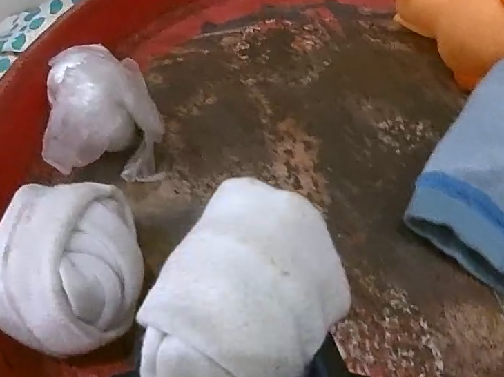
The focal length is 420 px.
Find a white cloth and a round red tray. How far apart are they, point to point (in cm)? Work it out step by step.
White cloth: at (242, 304), depth ≈ 9.1 cm
Round red tray: at (280, 72), depth ≈ 20.2 cm
Difference across the image ≈ 9.6 cm
Depth difference = 20.2 - 9.1 = 11.1 cm
Straight-line distance = √(difference across the image² + depth difference²) = √(9.6² + 11.1²) = 14.7 cm
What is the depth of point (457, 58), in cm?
17.3
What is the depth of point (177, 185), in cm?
17.6
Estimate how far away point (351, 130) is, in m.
0.18
